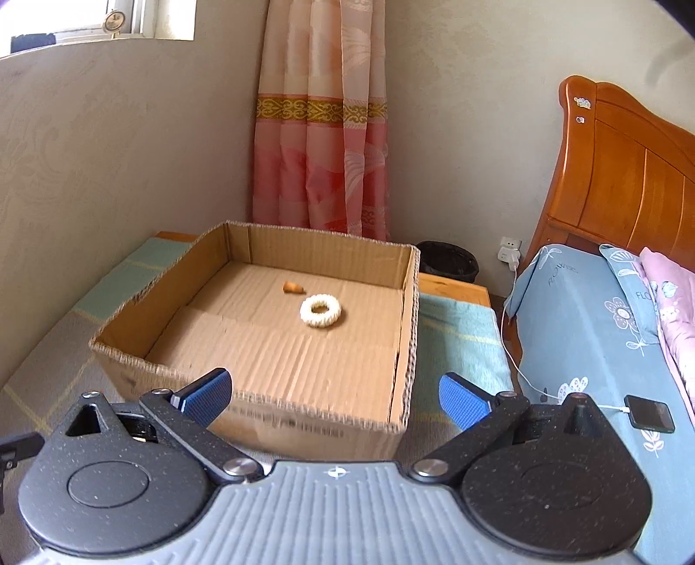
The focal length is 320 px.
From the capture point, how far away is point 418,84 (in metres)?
0.90

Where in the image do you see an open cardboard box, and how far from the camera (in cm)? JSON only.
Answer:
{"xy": [261, 417], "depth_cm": 19.7}

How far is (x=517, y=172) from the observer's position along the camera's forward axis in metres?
0.98

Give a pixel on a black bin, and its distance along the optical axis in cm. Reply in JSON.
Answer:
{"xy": [448, 261], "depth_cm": 117.3}

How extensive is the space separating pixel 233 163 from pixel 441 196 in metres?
0.76

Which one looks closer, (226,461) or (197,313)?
(226,461)

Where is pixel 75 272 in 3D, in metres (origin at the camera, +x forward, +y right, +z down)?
(0.349, -0.374, -0.037)

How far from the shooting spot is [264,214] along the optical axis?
33.51 inches

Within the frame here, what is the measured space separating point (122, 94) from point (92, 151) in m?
0.10

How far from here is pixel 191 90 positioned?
0.48 metres

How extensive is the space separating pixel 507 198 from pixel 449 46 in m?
0.59

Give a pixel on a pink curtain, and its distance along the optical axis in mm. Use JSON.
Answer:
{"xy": [322, 131], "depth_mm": 717}

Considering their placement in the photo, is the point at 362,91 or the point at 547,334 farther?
the point at 547,334

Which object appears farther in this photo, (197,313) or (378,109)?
(378,109)

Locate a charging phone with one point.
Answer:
[650,413]

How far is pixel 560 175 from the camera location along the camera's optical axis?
31.50 inches

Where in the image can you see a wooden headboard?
(630, 187)

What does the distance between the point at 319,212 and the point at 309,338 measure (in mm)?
576

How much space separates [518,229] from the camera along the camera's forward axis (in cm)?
109.9

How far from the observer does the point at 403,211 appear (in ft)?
3.88

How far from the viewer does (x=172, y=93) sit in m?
0.43

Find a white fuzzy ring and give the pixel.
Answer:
(320, 310)

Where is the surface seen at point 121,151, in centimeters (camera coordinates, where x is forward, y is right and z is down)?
(37.7, -33.0, -22.5)
